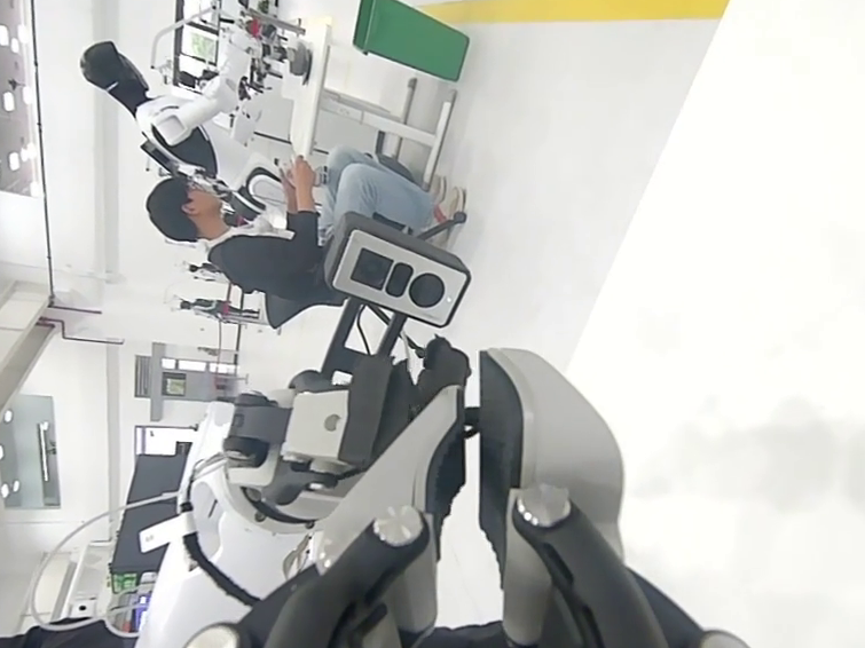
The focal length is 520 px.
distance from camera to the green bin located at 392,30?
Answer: Around 214.5 cm.
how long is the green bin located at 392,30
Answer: Roughly 49.1 cm.
